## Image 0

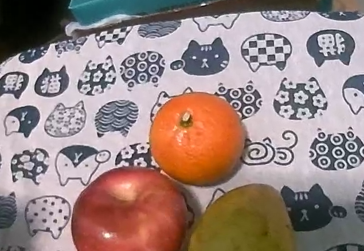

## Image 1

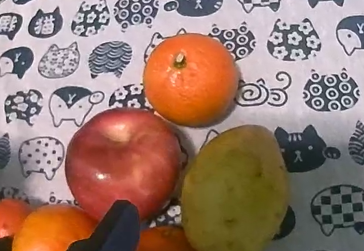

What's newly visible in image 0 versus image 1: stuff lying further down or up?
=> up
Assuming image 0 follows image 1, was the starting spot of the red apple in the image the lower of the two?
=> no
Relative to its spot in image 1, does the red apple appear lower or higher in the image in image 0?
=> lower
